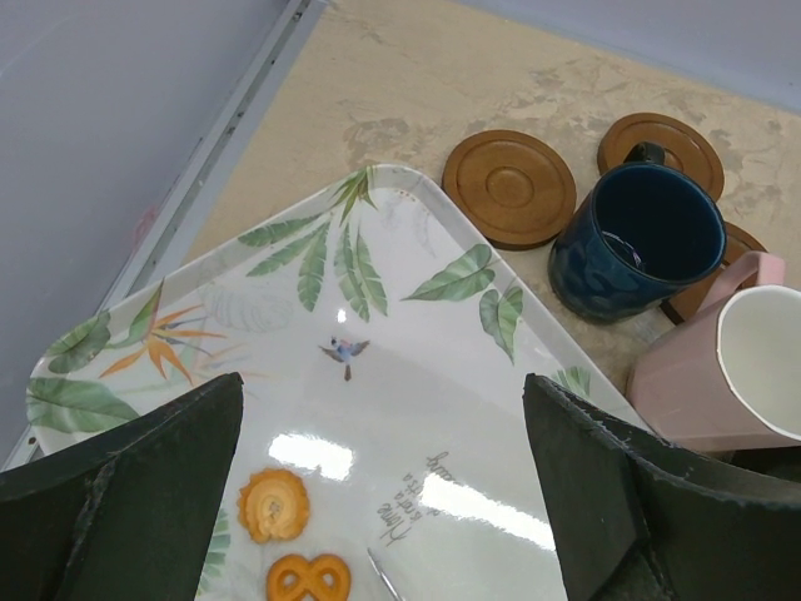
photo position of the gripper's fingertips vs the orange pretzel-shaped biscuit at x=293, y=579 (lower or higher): higher
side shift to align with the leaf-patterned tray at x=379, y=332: 1.1 cm to the left
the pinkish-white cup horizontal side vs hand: right
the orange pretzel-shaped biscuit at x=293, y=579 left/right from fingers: 5.7 cm to the left
